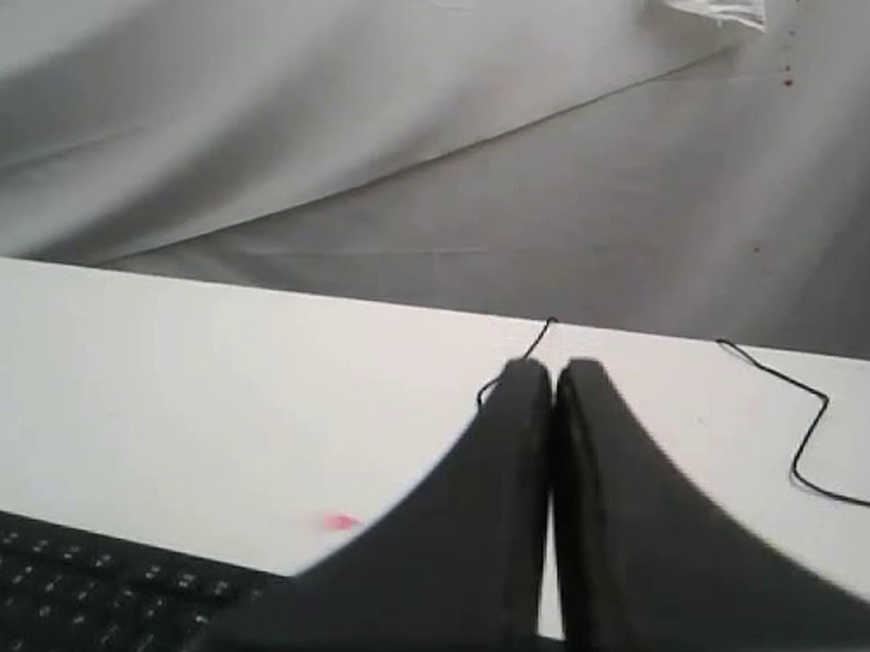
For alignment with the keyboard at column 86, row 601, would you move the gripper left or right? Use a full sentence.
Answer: In this image, the keyboard at column 86, row 601 sits on the gripper's left.
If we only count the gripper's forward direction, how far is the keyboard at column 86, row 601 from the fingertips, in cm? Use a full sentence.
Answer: Projected onto the approach axis, the distance from the fingertips to the keyboard at column 86, row 601 comes to 21.6 cm.
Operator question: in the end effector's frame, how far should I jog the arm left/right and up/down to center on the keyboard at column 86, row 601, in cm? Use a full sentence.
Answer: To line the gripper up with the keyboard at column 86, row 601 in its own frame, it should move 21.3 cm left and 23.1 cm down.
